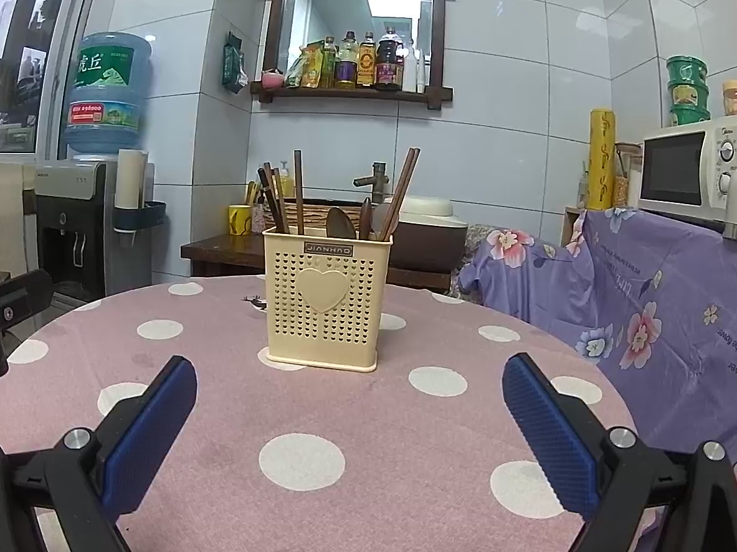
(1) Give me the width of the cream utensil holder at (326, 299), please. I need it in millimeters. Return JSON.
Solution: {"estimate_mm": 129}
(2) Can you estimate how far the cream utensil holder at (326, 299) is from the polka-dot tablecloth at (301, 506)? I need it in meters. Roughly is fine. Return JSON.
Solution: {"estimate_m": 0.23}
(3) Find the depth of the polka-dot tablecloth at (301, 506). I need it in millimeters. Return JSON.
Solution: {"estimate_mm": 220}
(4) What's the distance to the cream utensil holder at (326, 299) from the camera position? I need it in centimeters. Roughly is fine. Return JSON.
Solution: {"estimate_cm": 42}
